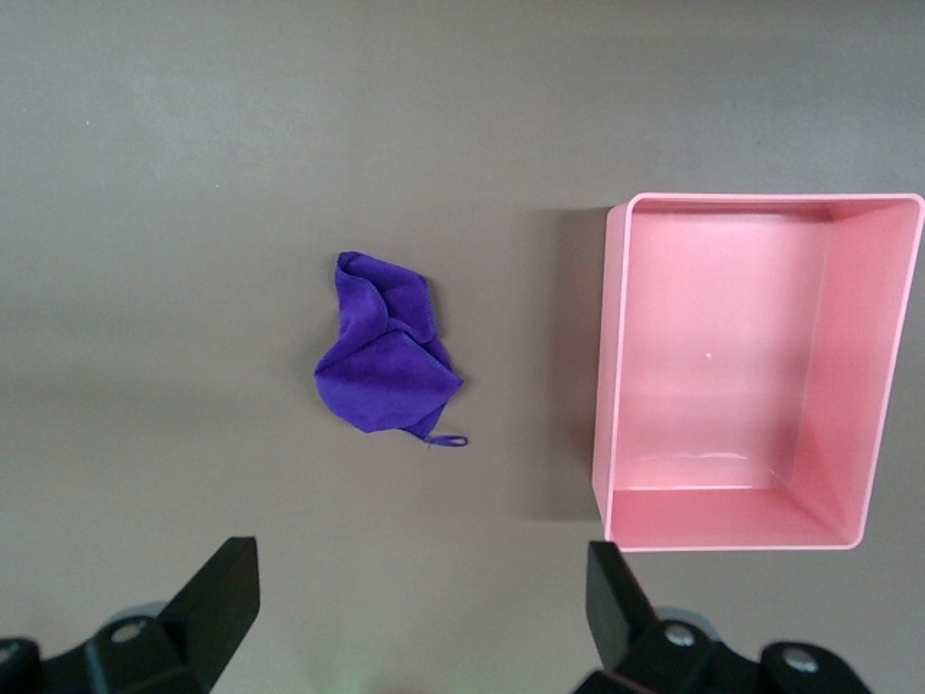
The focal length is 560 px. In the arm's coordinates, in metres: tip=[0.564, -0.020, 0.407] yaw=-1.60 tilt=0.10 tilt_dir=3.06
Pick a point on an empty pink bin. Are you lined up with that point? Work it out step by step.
Empty pink bin: pixel (614, 363)
Where the gripper would land: (453, 322)
Error right in the picture ≈ 0.141 m
Error up in the picture ≈ -0.022 m
Picture right, in the arm's axes = (cos(yaw), sin(yaw)) = (cos(-1.60), sin(-1.60)) = (-0.029, -1.000)
Picture up, in the arm's axes = (-sin(yaw), cos(yaw)) = (1.000, -0.029)
Move = error right × picture right + error up × picture up = 0.141 × (-0.029, -1.000) + (-0.022) × (1.000, -0.029) = (-0.026, -0.140) m
Goal = tip + move = (0.564, -0.020) + (-0.026, -0.140) = (0.538, -0.160) m
Length of the move = √((-0.026)² + (-0.140)²) = 0.142 m
Lined up (within 0.02 m)? 0.142 ≥ 0.02, so no
